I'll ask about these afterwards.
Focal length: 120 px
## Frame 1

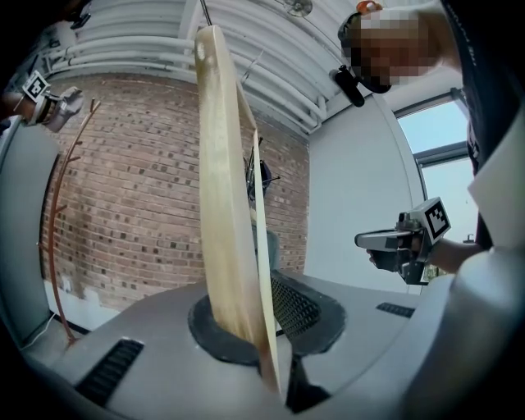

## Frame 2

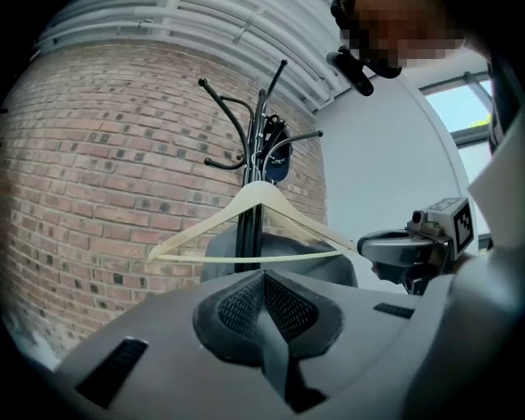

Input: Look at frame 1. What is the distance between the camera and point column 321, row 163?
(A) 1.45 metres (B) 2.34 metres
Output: A
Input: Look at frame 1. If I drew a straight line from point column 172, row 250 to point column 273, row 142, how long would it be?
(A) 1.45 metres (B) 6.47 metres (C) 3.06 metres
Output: A
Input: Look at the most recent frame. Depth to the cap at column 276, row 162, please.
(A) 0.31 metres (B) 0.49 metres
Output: B
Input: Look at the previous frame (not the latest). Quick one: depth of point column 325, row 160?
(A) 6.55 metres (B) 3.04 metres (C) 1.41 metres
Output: C
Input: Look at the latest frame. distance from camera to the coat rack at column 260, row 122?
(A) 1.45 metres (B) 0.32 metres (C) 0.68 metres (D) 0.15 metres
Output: B
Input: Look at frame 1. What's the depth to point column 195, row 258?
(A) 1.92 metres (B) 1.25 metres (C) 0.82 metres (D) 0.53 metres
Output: C
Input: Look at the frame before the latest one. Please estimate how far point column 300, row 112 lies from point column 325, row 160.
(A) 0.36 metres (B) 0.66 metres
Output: B
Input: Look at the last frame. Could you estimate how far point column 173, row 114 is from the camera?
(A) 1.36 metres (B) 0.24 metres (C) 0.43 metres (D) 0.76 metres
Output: C
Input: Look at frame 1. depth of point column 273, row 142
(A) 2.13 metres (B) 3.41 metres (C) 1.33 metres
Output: C
